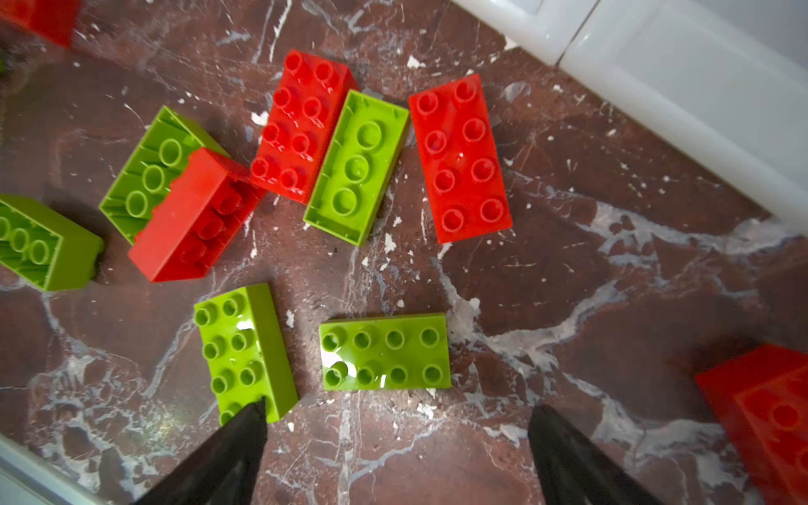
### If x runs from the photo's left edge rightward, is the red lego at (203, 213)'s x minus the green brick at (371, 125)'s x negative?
Yes

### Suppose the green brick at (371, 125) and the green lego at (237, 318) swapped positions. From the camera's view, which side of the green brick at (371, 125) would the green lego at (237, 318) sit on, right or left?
Right

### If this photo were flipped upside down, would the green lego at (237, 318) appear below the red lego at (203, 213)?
No

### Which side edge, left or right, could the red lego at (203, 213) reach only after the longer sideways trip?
Right

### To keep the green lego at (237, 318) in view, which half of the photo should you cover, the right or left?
Right

